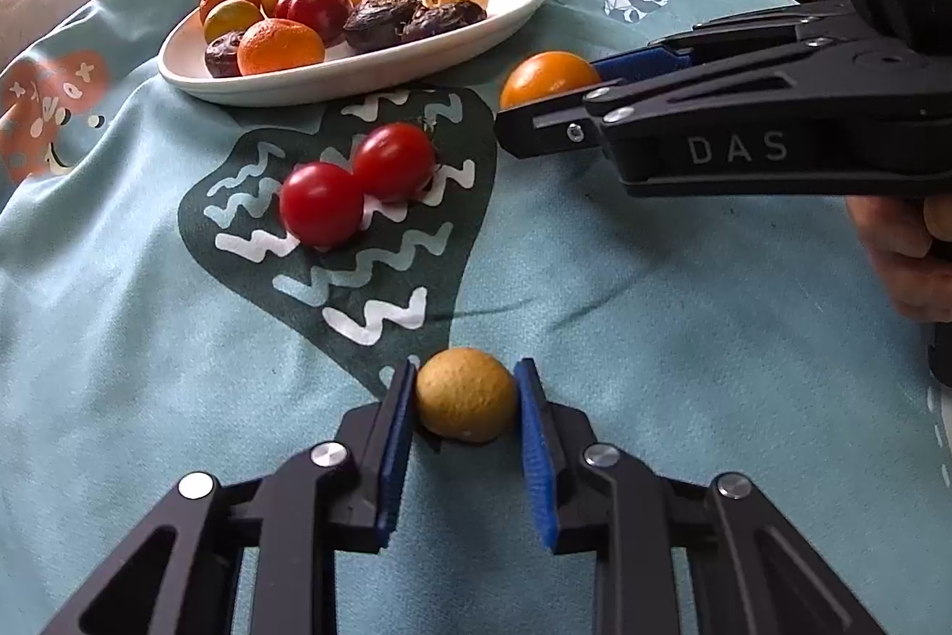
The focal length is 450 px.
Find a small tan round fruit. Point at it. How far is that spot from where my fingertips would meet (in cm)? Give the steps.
Where the fingertips would meet: at (462, 374), depth ≈ 13.1 cm
Small tan round fruit: at (465, 394), depth ≈ 10.4 cm
Forward = object depth − fingertip depth = 10.4 − 13.1 = -2.7 cm
Right of the fingertips ≈ 0.1 cm
Down from the fingertips ≈ -0.2 cm
Distance = √(forward² + right² + down²) = √((-2.7)² + 0.1² + (-0.2)²) = 2.7 cm
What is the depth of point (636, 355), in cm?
12.9
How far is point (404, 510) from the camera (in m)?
0.105
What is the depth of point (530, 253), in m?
0.154
